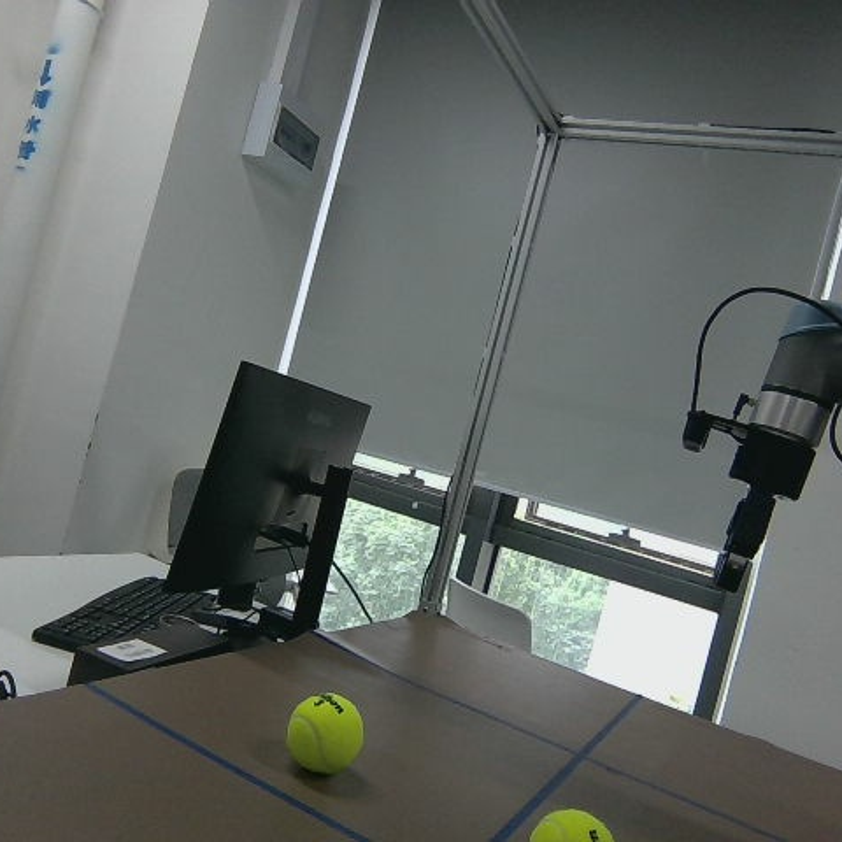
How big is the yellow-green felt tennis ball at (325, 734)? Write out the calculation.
Real size ≈ 6.7 cm
Endpoints: (286, 734), (362, 734)
Size in pixels = 362 − 286 = 76 px
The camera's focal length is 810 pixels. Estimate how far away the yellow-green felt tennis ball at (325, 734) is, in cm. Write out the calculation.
Distance = focal length × real size / size in pixels = 810 × 6.7 / 76 = 71.4 cm
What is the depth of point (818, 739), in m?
2.224
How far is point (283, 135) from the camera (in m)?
2.729
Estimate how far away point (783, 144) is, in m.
1.323
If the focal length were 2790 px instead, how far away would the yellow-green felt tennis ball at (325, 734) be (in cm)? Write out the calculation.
Distance = focal length × real size / size in pixels = 2790 × 6.7 / 76 = 246.0 cm
